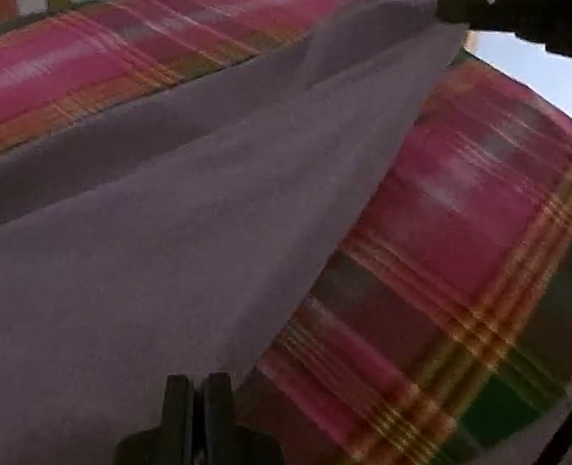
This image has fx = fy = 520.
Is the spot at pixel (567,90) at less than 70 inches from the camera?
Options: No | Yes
Yes
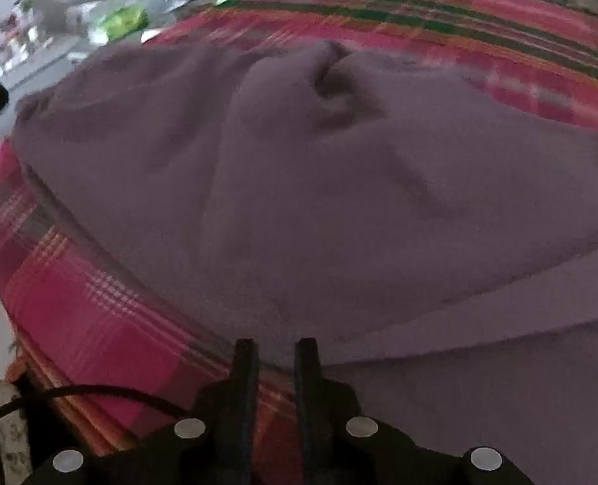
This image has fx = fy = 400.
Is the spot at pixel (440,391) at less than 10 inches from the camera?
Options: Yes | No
Yes
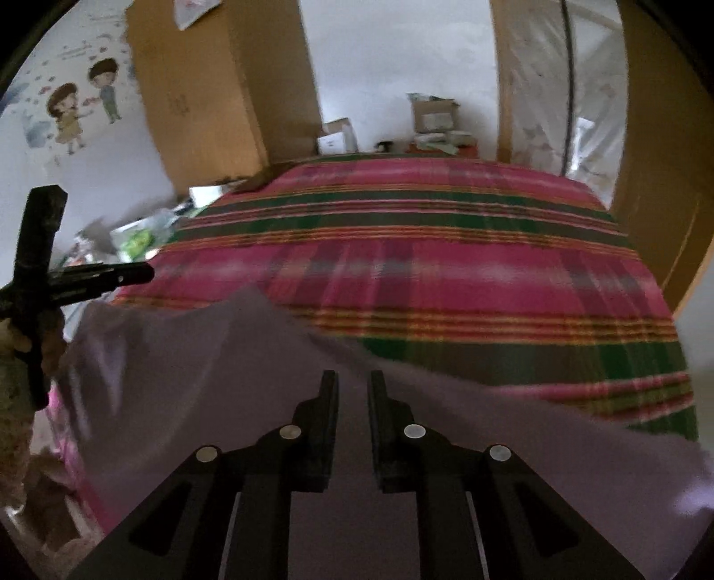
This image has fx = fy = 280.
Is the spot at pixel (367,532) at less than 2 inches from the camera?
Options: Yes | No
No
